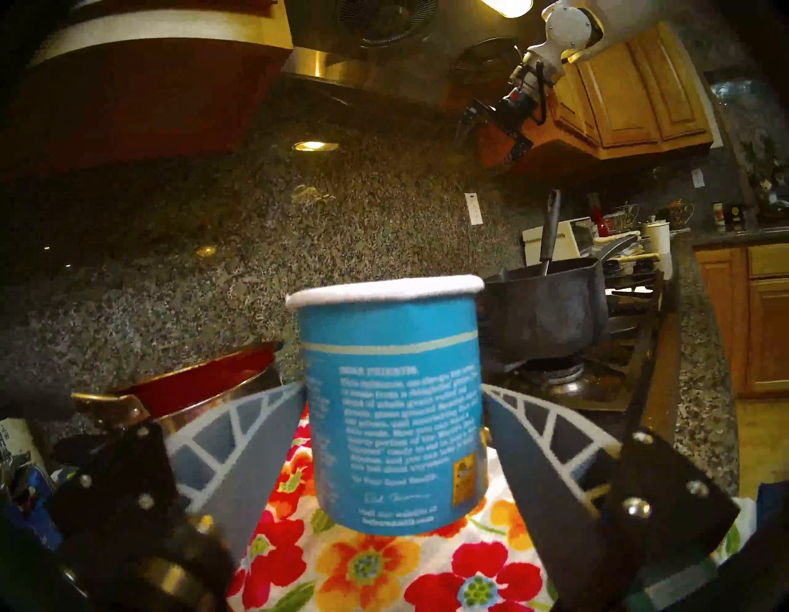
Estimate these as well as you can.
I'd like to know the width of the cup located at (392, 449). About 6.3 cm.
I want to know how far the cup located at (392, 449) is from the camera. About 9.0 cm.
